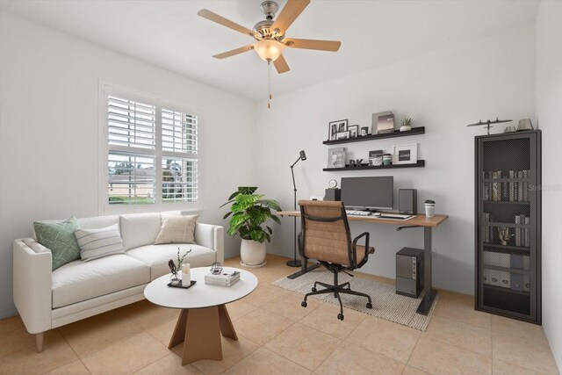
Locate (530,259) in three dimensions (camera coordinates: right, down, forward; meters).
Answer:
(2.23, 0.64, 2.44)

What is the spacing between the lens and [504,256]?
261cm

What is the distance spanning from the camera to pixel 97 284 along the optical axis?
230 cm

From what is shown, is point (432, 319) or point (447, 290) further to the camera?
point (447, 290)

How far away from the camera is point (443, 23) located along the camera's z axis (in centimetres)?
272

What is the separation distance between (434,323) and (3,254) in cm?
399

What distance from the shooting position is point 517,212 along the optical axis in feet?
8.59

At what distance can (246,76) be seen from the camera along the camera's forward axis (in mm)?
4027

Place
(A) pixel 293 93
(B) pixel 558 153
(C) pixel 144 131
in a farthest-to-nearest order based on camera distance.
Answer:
1. (A) pixel 293 93
2. (C) pixel 144 131
3. (B) pixel 558 153

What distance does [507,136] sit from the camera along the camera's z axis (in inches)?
99.1

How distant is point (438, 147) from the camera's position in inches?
129

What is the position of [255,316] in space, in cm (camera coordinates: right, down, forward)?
(-23, 121, 256)

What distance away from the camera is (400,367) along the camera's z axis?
6.03 feet

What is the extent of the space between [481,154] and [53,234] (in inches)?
160

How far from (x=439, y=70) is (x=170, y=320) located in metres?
3.98

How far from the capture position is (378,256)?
3721 millimetres

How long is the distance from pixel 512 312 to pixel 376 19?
119 inches

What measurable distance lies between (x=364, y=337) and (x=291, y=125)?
3.39m

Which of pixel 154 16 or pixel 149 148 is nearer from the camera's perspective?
pixel 154 16

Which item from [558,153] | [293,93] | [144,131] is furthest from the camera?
[293,93]

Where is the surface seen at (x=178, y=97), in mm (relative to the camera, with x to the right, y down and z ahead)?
(-1490, -1317, 3980)

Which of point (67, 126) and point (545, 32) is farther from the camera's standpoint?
point (67, 126)

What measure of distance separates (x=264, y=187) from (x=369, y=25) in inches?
121
